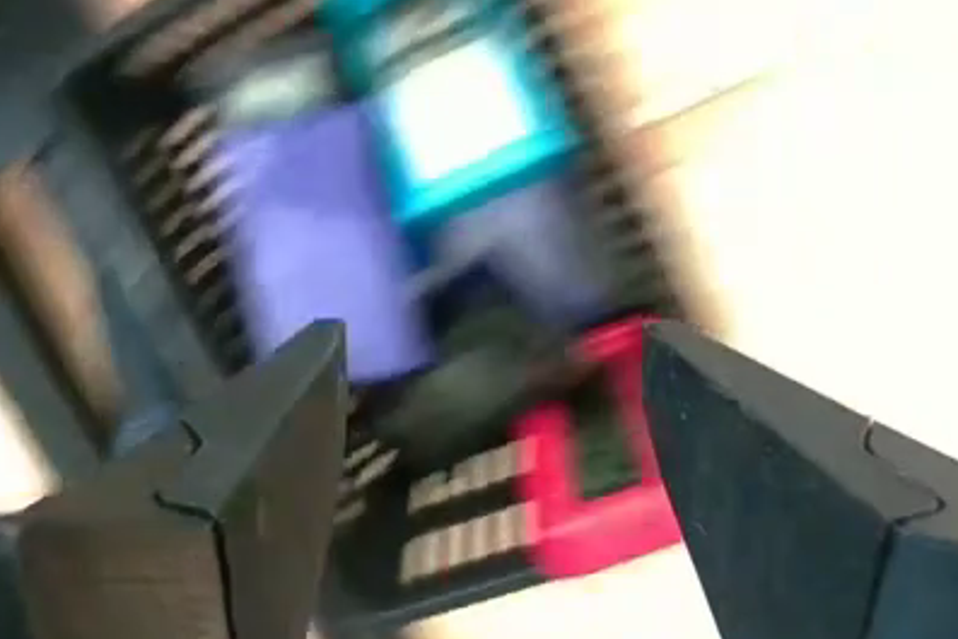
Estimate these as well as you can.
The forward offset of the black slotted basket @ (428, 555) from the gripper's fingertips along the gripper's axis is 0.056 m.
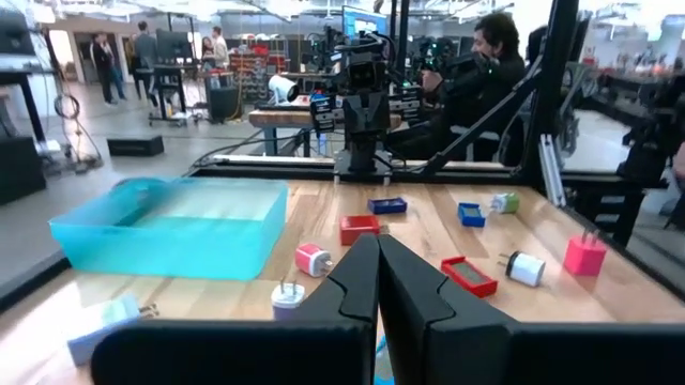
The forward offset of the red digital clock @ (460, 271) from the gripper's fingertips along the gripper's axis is 0.272 m.
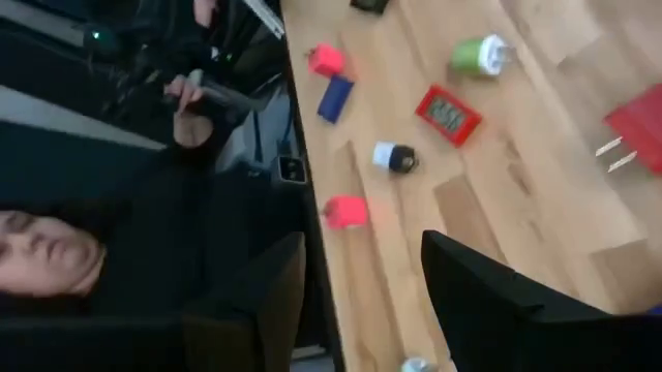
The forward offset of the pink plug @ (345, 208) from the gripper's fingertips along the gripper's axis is 0.261 m.
